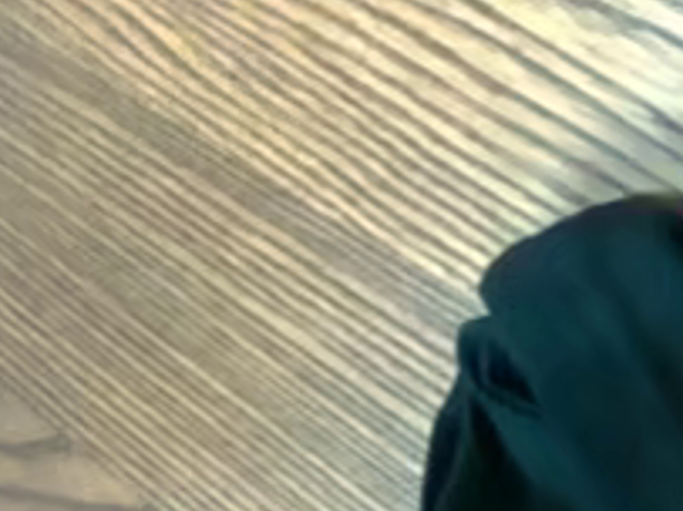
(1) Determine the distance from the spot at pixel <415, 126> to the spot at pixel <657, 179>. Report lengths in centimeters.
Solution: 5.5 cm
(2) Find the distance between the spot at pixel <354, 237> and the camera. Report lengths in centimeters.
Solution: 24.5 cm
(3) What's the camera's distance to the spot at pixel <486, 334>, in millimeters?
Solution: 214 mm
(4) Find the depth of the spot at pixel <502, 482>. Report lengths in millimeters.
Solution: 211 mm
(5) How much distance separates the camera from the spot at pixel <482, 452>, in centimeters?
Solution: 21.3 cm
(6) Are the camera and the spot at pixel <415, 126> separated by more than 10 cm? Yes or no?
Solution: Yes
